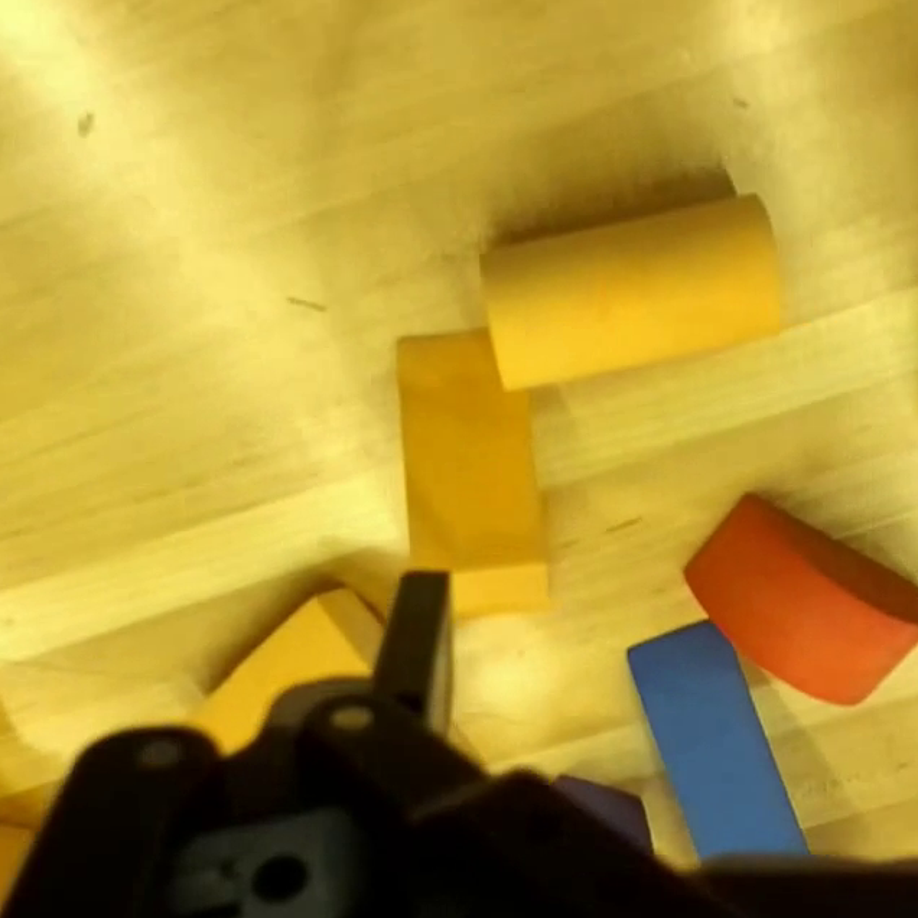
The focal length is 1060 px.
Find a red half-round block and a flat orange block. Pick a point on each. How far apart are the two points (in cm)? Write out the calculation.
Red half-round block: pixel (809, 598), depth: about 32.0 cm
Flat orange block: pixel (471, 469), depth: about 29.4 cm
Offset in the image plane: about 10.7 cm
Depth offset = 32.0 - 29.4 = 2.6 cm
Total distance = sqrt(offset in the image plane^2 + depth offset^2) = sqrt(10.7^2 + 2.6^2) = 11.0 cm
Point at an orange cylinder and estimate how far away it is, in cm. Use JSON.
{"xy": [631, 290], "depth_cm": 26.6}
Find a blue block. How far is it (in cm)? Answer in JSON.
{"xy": [716, 744], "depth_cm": 36.5}
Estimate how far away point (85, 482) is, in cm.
32.3
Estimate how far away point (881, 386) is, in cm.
32.5
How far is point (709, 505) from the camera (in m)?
0.342
